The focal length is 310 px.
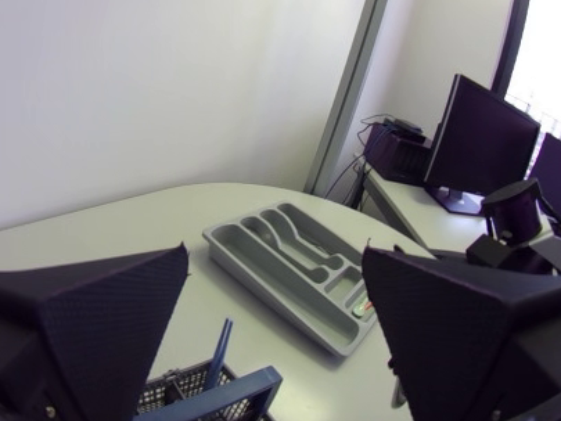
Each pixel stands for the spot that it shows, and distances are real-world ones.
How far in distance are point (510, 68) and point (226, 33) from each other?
6.832 feet

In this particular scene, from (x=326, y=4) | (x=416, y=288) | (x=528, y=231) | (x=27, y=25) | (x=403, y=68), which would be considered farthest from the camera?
(x=403, y=68)

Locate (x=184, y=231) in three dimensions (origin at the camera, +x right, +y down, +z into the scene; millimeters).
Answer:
(-212, 51, 679)

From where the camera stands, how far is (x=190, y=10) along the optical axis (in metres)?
0.583

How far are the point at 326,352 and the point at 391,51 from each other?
5.603 ft

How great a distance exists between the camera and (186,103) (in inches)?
28.67

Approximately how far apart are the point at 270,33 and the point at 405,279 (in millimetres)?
912

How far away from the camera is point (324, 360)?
1.597 ft

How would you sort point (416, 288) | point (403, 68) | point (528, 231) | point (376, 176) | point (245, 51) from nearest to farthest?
1. point (416, 288)
2. point (528, 231)
3. point (245, 51)
4. point (376, 176)
5. point (403, 68)

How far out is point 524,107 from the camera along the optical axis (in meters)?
1.715

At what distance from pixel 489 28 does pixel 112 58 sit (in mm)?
2175

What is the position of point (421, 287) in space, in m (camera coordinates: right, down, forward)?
(0.035, 0.020, 0.071)

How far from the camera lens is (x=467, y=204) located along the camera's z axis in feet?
4.512

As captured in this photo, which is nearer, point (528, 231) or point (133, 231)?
point (528, 231)

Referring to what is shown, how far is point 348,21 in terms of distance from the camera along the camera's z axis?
109.0 cm

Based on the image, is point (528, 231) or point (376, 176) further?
point (376, 176)

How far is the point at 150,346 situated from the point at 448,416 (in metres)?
0.081

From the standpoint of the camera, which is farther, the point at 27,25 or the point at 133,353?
the point at 27,25

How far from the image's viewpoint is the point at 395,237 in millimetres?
925

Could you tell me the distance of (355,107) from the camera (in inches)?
35.17

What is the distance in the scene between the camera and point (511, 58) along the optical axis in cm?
159.1

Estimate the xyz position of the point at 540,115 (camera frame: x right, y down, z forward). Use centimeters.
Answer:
(195.2, -62.7, 166.1)

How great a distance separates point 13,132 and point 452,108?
1.328 m
